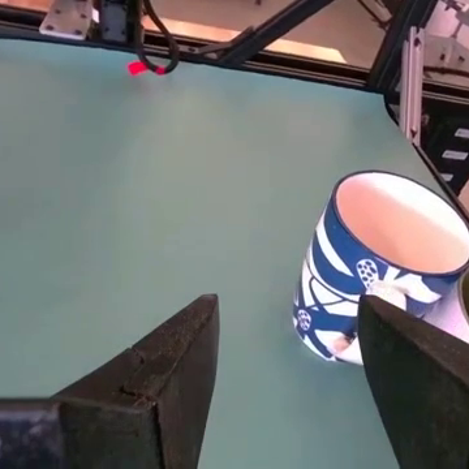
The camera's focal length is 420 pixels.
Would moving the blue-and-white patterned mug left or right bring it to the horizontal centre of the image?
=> left
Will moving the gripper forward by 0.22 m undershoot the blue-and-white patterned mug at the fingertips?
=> no
